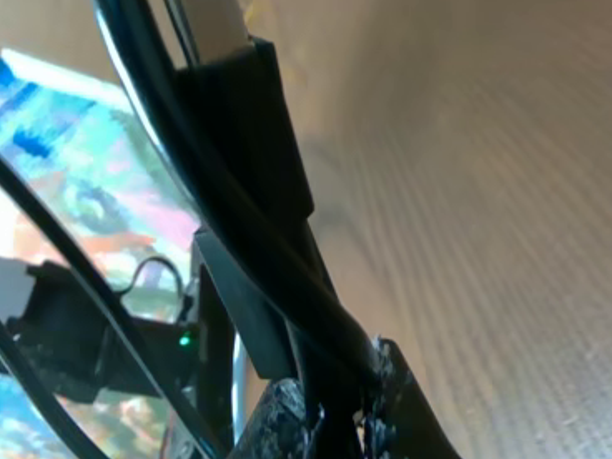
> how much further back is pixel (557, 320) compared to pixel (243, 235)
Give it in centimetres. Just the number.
8.8
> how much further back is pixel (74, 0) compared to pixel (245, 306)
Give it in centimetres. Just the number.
70.8
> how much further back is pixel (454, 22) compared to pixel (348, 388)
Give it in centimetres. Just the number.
18.2
